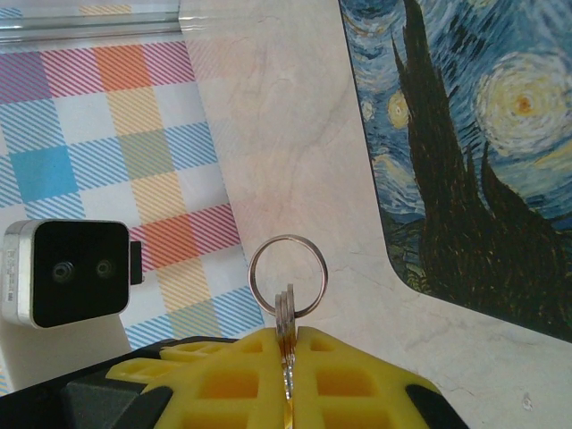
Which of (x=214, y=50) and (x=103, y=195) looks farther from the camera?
(x=103, y=195)

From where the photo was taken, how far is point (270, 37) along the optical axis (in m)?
0.346

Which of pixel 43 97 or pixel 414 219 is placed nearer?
pixel 414 219

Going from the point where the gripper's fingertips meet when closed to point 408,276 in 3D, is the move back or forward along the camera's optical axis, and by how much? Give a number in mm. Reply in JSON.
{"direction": "forward", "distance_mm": 41}

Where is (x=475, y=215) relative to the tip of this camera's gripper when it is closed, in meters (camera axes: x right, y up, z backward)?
(0.054, 0.035, -0.007)

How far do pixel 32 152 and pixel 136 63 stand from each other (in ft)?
0.828

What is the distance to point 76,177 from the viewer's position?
62.9 centimetres

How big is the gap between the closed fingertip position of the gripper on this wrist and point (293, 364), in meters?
0.022

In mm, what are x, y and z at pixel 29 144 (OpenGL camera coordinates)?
(-440, 125, -607)

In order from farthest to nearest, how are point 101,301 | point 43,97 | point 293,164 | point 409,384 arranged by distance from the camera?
point 43,97, point 293,164, point 101,301, point 409,384

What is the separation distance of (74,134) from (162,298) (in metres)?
0.342

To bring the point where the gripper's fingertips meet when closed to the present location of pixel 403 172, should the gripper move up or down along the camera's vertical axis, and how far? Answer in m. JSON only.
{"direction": "up", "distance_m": 0.050}

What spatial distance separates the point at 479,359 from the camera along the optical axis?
8.30 inches

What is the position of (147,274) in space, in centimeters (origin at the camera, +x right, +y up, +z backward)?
(-25.3, -11.1, -65.8)

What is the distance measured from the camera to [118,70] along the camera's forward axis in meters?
0.670

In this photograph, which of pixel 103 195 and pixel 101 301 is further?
pixel 103 195

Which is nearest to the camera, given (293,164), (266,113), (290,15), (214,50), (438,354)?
(438,354)

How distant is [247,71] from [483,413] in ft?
1.307

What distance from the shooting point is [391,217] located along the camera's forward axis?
0.439 ft

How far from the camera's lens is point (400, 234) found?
0.431ft

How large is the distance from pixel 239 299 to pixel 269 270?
20.0 centimetres

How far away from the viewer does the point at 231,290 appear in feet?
2.343

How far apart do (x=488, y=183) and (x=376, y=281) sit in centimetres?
20.7

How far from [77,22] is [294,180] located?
0.545 meters

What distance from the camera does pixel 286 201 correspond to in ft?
1.364

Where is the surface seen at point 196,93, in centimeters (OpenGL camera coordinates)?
(-17.6, 25.2, -72.0)

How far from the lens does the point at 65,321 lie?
136 millimetres
